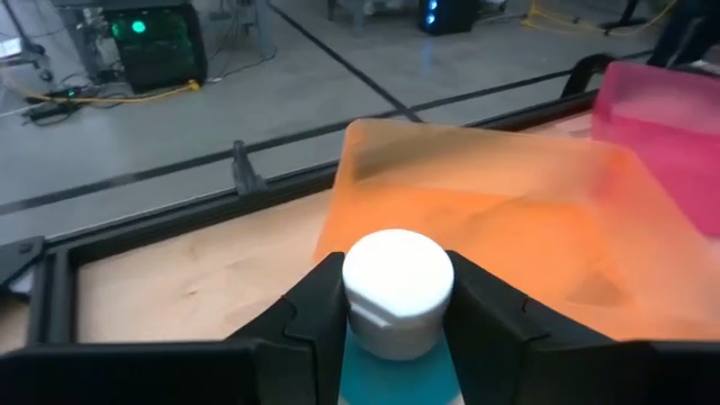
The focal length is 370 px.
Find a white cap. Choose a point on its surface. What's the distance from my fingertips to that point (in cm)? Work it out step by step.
Where the fingertips would meet: at (395, 269), depth ~ 11.0 cm
White cap: at (398, 276), depth ~ 8.9 cm
Ahead = object depth - fingertip depth = 8.9 - 11.0 = -2.1 cm
Right of the fingertips ~ -0.1 cm
Down from the fingertips ~ -0.2 cm
Straight-line distance = sqrt(ahead**2 + right**2 + down**2) = sqrt((-2.1)**2 + (-0.1)**2 + (-0.2)**2) = 2.1 cm
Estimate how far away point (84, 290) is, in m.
0.27
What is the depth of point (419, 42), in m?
3.29
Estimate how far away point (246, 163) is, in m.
0.34
